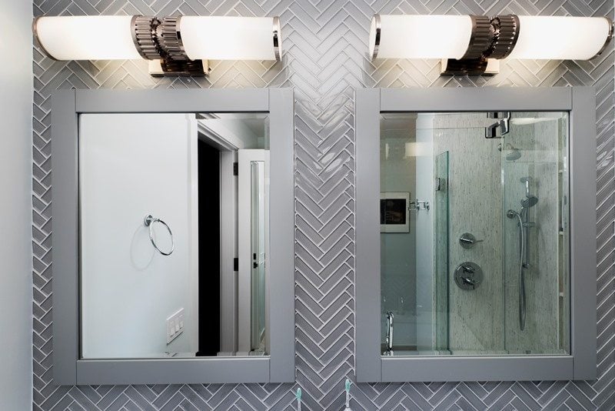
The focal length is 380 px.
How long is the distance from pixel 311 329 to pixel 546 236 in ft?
2.46

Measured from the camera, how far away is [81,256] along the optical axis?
3.63 feet

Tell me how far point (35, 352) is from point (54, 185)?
50 cm

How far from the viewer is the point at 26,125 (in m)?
1.10

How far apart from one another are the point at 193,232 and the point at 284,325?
15.1 inches

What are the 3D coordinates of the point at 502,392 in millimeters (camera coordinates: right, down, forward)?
(582, 556, 1130)

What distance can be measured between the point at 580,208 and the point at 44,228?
157cm

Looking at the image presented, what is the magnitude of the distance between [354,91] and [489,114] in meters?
0.40

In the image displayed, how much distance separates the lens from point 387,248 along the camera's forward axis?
1.11 metres

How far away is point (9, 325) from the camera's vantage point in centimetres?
103

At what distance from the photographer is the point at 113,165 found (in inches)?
44.1

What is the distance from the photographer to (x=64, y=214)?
43.0 inches

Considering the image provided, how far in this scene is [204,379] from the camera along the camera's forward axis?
3.57 ft

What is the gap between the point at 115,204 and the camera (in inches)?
44.1

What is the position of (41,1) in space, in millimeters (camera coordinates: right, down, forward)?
(-788, -602, 1120)

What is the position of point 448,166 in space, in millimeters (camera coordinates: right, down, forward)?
(416, -115, 1117)

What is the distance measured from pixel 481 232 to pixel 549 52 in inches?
20.8

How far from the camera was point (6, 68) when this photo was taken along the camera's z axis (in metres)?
1.03
